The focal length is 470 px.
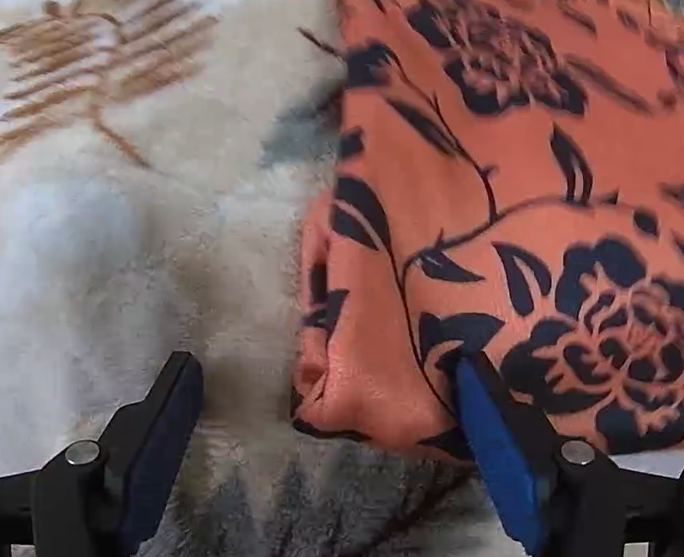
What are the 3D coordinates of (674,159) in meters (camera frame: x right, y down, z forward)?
(0.134, -0.044, 0.149)

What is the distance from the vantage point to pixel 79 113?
0.154 meters

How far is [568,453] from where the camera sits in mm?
76

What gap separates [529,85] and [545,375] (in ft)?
0.355

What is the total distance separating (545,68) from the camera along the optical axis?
164 millimetres

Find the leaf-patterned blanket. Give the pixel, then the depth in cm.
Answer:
(35, 234), 12.6 cm

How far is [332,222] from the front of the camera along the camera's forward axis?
0.116m

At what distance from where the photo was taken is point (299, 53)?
188 millimetres

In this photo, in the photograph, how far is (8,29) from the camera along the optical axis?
0.195 meters

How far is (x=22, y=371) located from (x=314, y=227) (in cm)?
10.1

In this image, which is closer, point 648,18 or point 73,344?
point 73,344

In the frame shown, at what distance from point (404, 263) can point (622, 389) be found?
7.4cm

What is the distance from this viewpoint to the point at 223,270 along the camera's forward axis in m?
0.136

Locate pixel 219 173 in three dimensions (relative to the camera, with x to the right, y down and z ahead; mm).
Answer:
(-41, -35, 150)

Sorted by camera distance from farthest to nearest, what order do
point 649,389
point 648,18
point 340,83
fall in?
1. point 648,18
2. point 340,83
3. point 649,389

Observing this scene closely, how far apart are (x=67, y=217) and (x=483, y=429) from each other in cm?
13.0

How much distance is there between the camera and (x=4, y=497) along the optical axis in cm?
6.2

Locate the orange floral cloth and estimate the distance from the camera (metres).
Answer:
(593, 202), 0.138 metres

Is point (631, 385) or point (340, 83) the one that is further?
point (340, 83)
